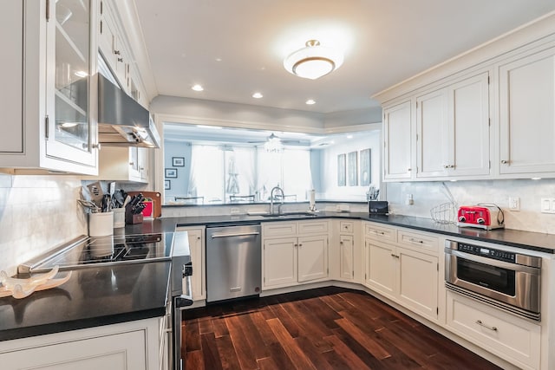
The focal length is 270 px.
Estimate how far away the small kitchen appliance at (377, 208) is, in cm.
349.6
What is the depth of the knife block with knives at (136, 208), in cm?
277.1
